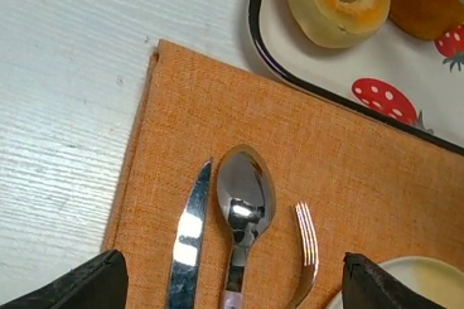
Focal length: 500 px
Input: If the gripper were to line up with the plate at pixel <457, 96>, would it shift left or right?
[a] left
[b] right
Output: b
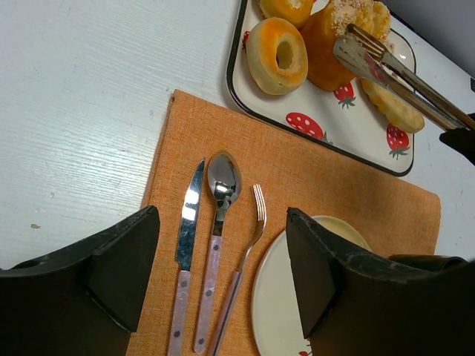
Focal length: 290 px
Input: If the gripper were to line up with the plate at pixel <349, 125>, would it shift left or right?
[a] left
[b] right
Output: b
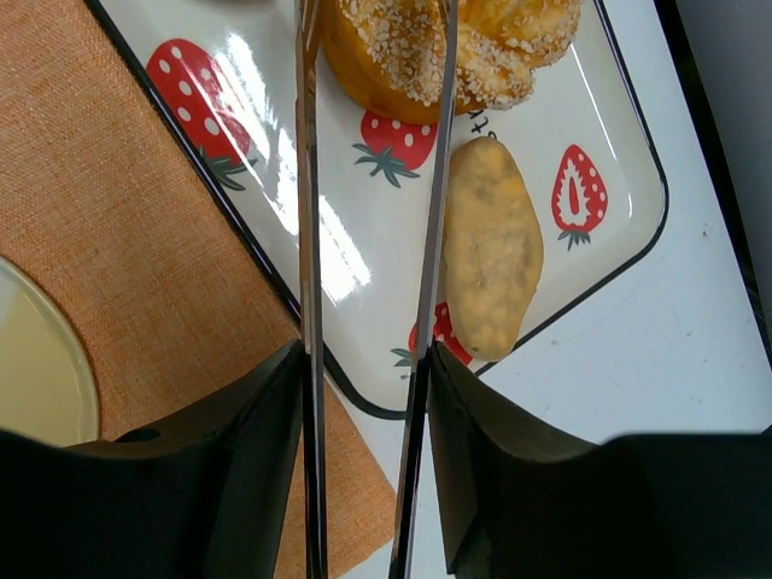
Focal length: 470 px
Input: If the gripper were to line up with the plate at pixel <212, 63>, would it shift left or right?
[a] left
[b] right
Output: a
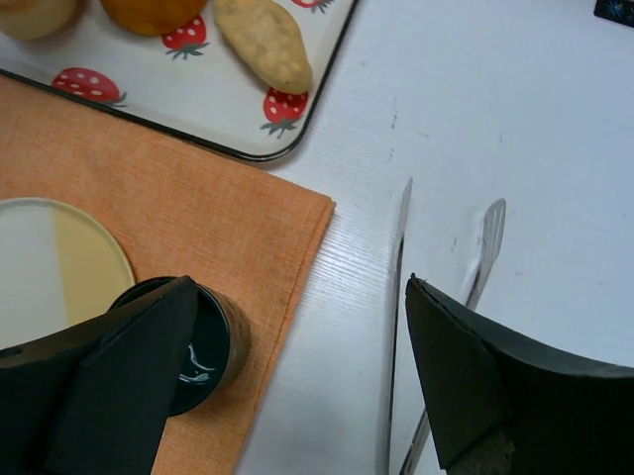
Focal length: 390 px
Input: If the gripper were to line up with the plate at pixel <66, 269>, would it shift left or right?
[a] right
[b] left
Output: b
